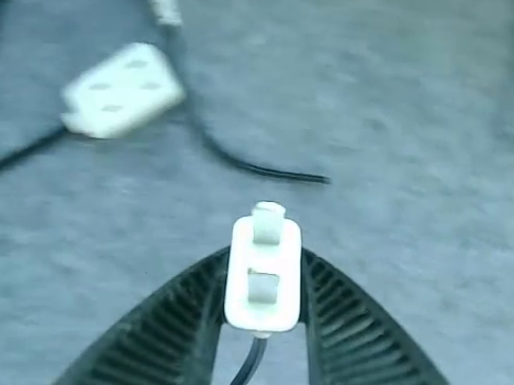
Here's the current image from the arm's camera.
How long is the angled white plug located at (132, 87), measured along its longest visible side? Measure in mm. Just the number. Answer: 64
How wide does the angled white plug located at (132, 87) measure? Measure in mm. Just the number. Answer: 35
